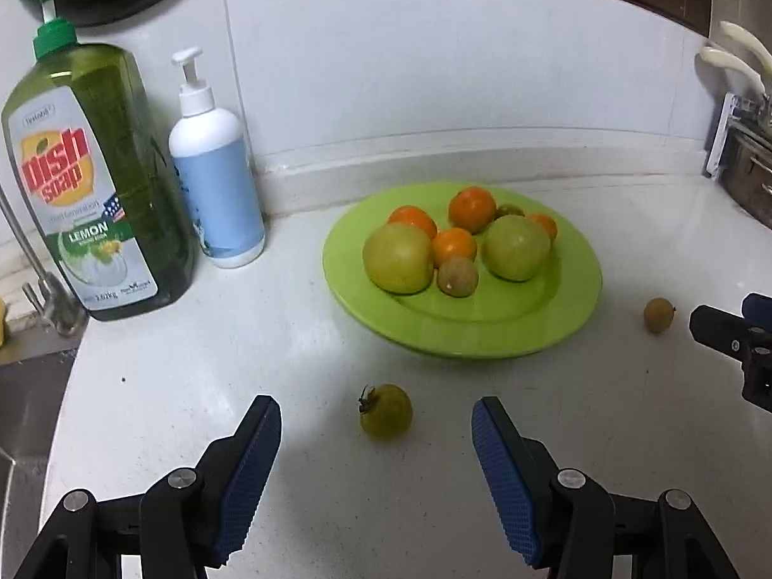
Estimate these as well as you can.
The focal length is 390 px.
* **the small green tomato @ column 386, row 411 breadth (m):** 0.03
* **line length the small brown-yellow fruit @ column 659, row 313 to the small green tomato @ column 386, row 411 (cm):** 21
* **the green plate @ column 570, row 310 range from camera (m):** 0.25
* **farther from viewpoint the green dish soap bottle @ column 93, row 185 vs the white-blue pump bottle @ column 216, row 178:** white-blue pump bottle
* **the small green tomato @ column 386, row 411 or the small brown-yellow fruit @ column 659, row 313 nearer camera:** small green tomato
